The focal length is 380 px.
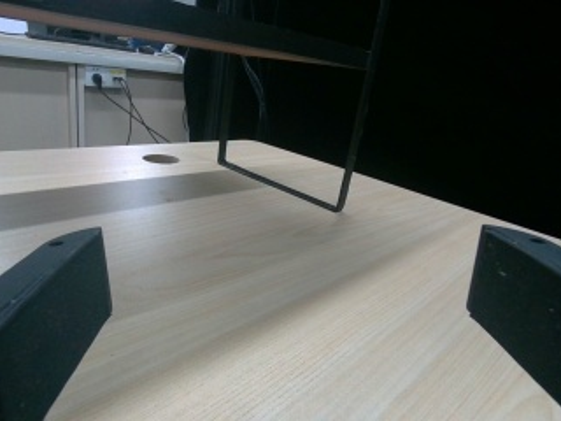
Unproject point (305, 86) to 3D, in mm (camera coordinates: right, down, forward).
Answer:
(94, -463, 1431)

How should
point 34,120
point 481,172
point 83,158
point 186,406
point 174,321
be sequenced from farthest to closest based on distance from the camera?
1. point 34,120
2. point 481,172
3. point 83,158
4. point 174,321
5. point 186,406

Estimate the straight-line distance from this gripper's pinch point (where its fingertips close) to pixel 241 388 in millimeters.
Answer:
89

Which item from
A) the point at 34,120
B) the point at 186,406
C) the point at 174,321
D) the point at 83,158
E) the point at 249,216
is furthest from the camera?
the point at 34,120

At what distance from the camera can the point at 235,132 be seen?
66.39 inches

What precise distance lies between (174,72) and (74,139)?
573mm

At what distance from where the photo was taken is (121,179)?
0.40m

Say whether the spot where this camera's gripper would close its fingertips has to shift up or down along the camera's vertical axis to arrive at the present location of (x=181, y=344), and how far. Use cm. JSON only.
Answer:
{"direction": "down", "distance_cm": 5.9}

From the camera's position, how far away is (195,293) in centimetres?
22.4

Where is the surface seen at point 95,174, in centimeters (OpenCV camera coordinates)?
(-19.9, -3.9, 39.6)

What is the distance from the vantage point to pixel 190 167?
19.17 inches

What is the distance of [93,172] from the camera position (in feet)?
1.31

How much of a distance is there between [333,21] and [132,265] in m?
1.31

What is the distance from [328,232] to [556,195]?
895 mm

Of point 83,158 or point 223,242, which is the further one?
point 83,158

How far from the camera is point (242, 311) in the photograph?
0.22 meters

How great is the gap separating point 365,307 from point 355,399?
0.08 m

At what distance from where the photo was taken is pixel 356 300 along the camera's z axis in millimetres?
252

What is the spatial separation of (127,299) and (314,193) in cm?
30.4

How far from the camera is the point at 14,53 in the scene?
1298mm

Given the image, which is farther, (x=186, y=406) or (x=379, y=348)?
(x=379, y=348)

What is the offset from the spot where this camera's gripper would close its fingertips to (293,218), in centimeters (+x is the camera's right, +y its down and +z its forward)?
(0.9, 0.1, 26.1)

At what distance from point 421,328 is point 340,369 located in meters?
0.07

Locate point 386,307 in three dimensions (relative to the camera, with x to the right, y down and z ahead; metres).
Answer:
(0.068, 0.063, 0.249)

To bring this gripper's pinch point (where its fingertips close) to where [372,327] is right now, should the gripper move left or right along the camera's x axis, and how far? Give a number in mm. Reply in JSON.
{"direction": "right", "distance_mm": 50}

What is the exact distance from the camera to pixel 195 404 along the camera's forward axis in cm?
15.1

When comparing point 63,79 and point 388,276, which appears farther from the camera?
point 63,79
